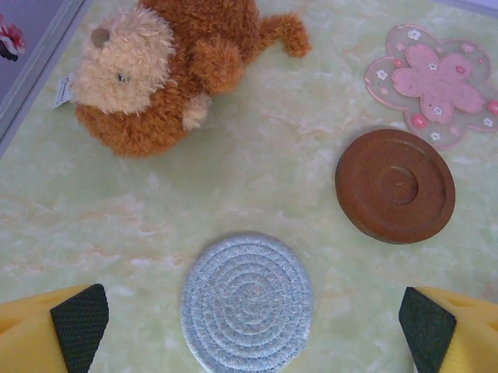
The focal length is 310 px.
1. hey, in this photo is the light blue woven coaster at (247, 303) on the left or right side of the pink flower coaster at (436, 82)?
left
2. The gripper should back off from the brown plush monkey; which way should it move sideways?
right
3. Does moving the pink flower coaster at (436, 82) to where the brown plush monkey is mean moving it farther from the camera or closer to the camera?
closer
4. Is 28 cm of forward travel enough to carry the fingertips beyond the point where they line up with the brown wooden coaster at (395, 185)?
yes
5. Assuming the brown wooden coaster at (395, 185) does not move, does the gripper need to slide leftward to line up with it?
no
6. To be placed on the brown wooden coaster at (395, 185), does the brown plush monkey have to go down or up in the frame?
down
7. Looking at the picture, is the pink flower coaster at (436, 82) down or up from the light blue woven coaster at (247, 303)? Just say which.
up
